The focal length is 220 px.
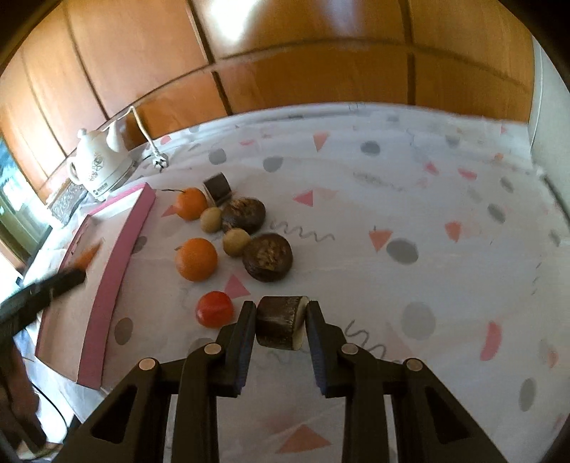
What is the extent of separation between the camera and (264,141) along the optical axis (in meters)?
0.295

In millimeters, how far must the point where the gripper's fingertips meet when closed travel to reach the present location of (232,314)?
53

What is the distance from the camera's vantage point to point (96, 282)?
0.221 metres

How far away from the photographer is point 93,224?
321 mm

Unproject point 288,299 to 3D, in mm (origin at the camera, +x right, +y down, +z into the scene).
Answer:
(5, 28, 117)

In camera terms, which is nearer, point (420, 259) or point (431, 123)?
point (420, 259)

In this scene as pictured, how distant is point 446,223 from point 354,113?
11.21 inches

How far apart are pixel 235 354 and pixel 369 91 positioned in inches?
18.29

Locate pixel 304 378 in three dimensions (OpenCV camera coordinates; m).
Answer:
(0.016, 0.087, 0.127)

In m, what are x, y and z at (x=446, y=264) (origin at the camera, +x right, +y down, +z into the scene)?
(0.146, 0.015, 0.152)

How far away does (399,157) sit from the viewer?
0.811ft

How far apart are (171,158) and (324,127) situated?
0.319 metres

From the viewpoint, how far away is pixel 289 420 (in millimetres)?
110

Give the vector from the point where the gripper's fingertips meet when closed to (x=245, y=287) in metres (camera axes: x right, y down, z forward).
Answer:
(-0.030, -0.003, 0.053)

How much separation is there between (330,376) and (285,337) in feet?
0.143

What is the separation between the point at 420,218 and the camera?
0.188 m

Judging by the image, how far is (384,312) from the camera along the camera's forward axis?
14.4 cm

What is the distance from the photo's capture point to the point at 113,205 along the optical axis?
0.310 meters

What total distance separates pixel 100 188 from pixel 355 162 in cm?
55.2

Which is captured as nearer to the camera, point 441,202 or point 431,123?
point 441,202

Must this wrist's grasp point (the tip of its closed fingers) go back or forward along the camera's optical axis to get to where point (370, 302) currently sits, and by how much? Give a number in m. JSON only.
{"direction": "forward", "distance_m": 0.022}

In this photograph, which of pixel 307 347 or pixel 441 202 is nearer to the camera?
pixel 307 347

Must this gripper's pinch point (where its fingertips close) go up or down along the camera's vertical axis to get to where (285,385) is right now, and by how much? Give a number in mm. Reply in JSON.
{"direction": "down", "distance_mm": 56}

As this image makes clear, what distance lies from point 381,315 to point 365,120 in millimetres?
339

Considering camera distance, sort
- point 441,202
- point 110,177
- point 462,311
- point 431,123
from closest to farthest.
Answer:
point 462,311
point 441,202
point 431,123
point 110,177

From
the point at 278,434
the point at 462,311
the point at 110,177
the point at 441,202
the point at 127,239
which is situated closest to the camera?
the point at 278,434

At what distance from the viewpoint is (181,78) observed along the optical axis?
34.1 cm
